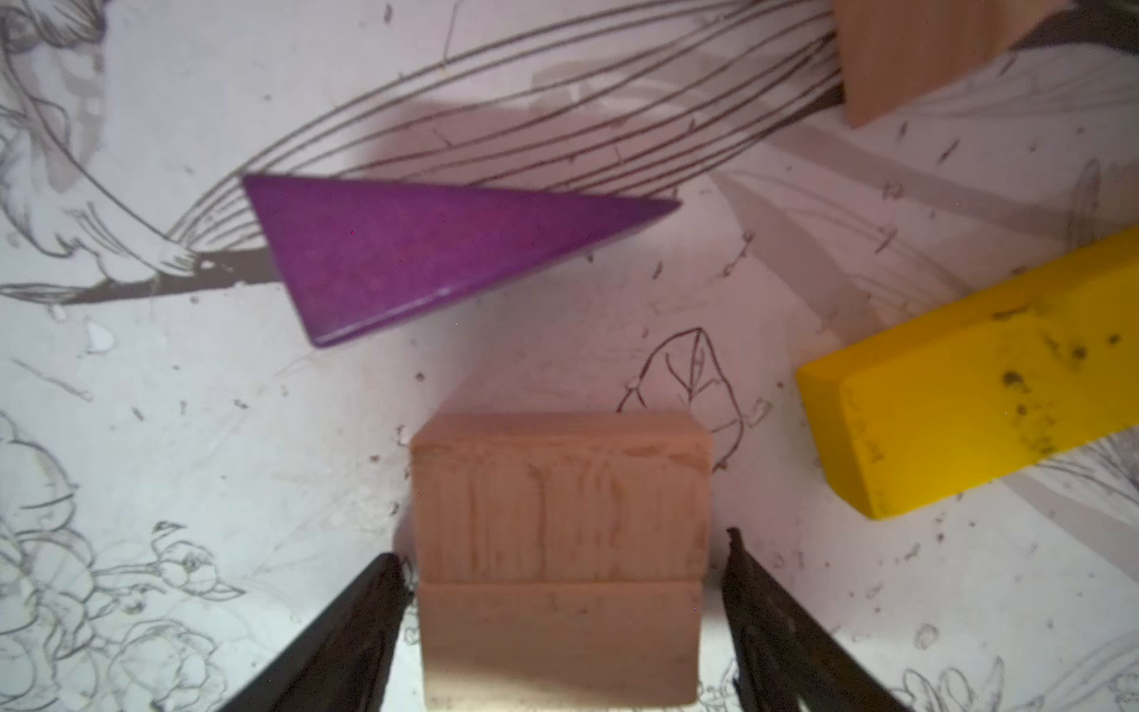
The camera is 89 mm above the table.
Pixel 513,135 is 0 mm above the table.
